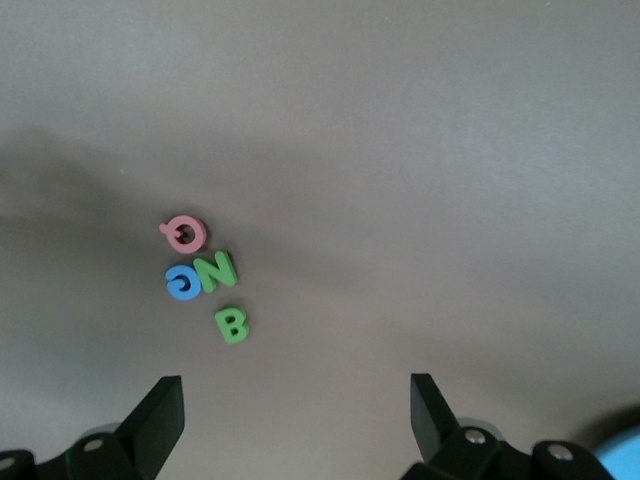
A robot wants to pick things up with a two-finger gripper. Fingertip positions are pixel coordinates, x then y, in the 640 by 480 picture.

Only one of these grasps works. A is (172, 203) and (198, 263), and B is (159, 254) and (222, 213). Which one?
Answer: B

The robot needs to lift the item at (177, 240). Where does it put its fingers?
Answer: [[167, 244], [209, 220]]

